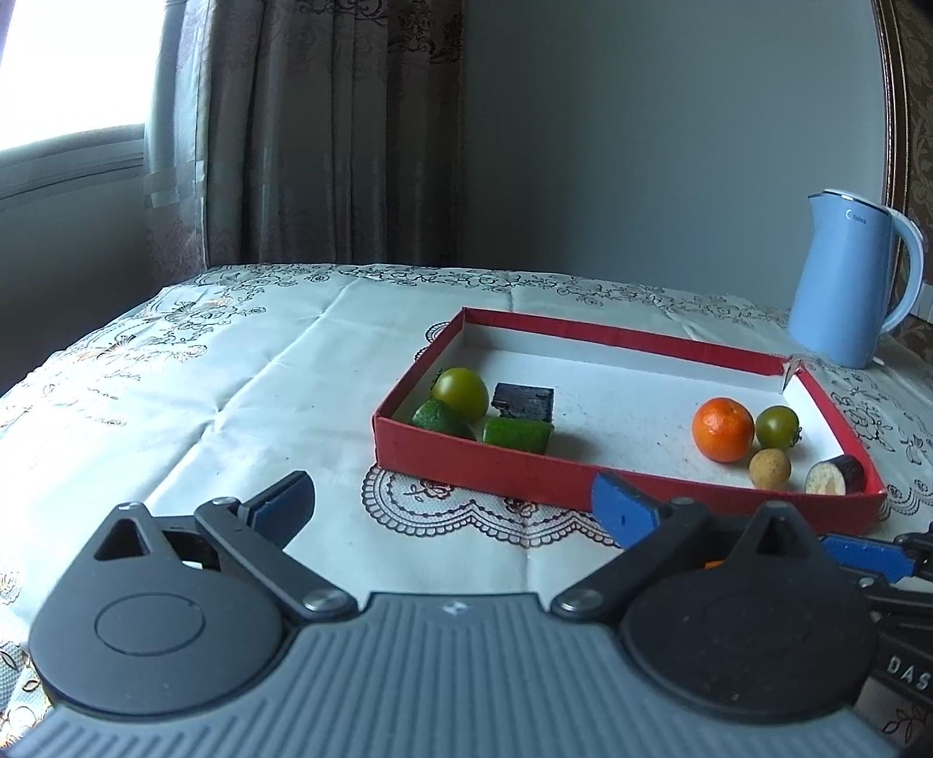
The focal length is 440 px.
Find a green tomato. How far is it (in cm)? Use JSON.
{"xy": [458, 388], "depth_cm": 25.8}
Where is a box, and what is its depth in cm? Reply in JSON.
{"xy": [630, 390], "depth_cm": 32.4}
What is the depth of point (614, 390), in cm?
32.3
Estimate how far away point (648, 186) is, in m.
1.045
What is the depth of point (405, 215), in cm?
118.9
